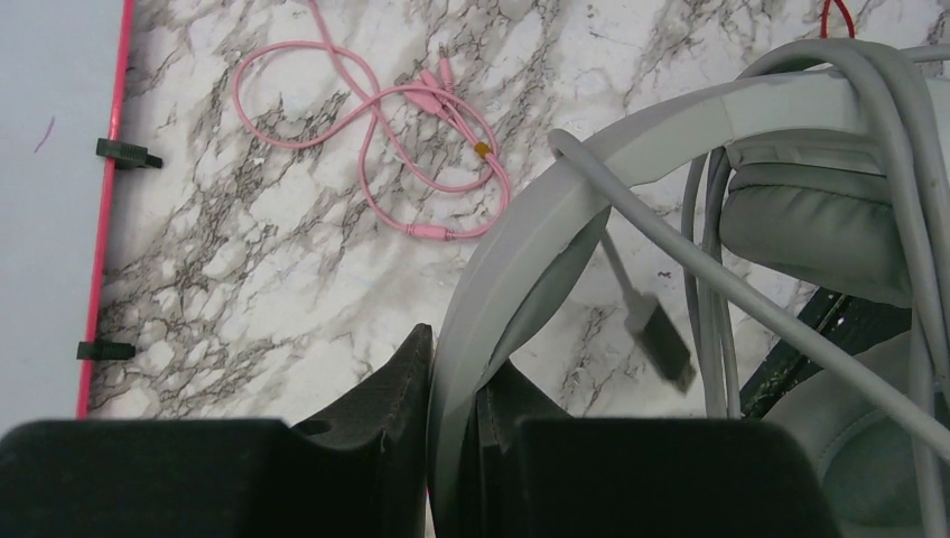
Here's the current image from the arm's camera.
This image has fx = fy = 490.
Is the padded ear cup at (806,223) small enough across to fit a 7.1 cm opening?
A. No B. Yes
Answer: B
